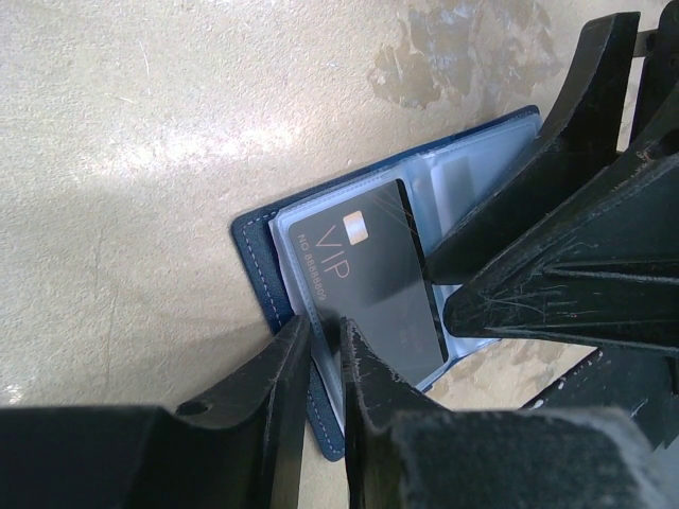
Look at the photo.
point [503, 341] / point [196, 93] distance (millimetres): 188
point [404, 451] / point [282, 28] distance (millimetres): 146
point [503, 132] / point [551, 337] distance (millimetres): 104
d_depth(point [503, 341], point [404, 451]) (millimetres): 190
